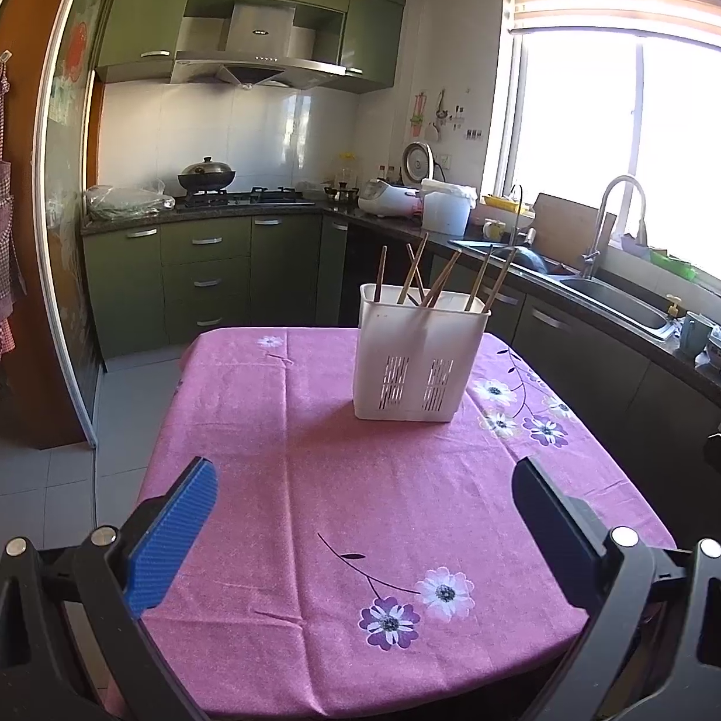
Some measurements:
If the goal is to get the wok farther from the photo's vertical midline, should I tap its left or right side? right
Suppose another picture is butted against this photo's right edge. Is the wok nearer that shared border than the opposite edge? no
